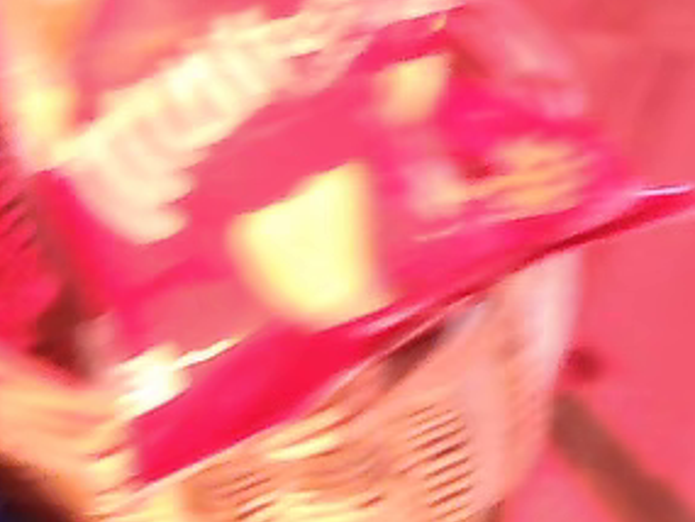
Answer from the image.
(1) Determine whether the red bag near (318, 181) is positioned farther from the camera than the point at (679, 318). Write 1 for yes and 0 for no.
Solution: 0
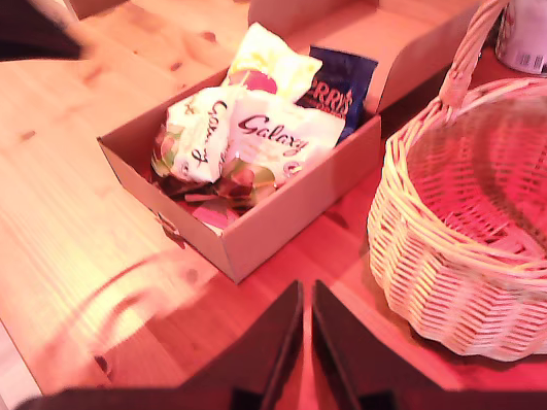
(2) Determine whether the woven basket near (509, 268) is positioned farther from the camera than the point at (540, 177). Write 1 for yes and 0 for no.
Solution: 0
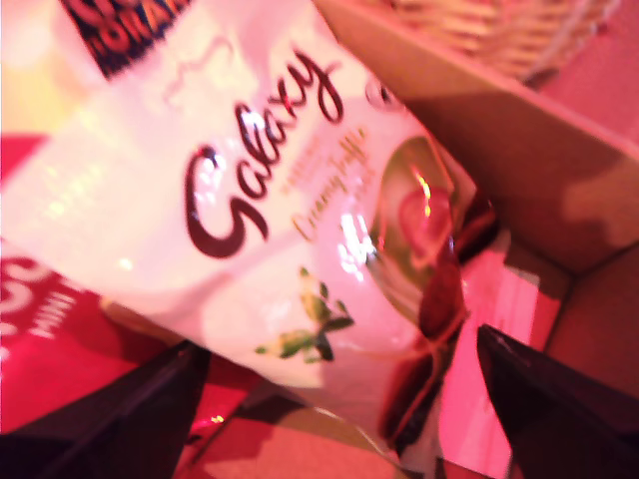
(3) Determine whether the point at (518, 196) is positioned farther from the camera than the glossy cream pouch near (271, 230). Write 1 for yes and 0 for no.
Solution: 1
